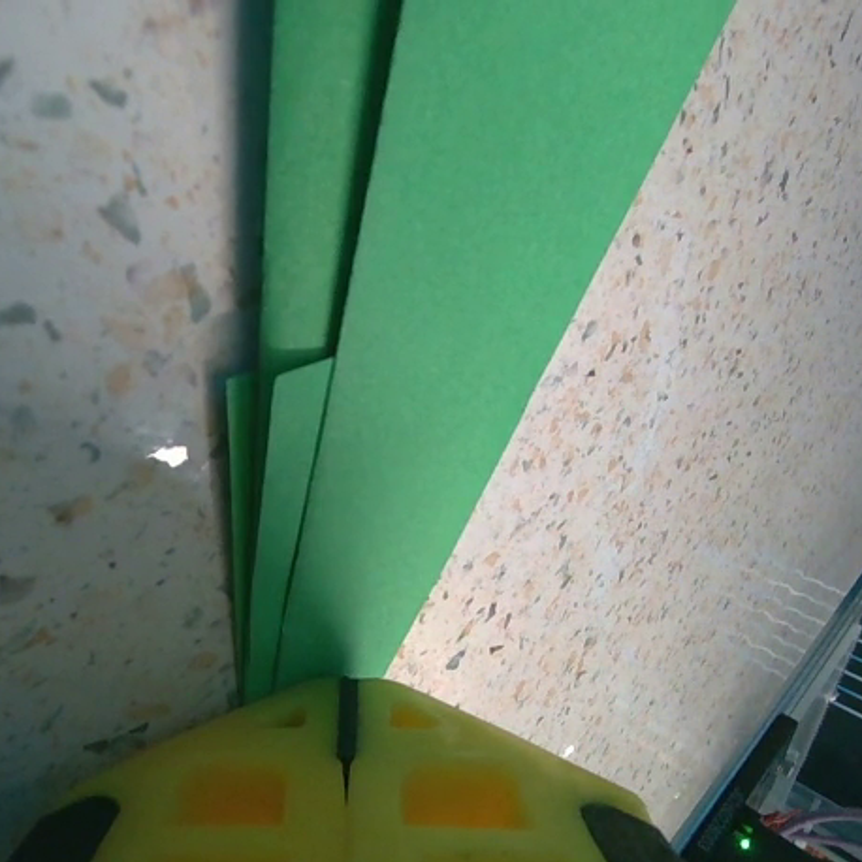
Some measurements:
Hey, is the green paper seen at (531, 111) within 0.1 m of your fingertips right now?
Yes.
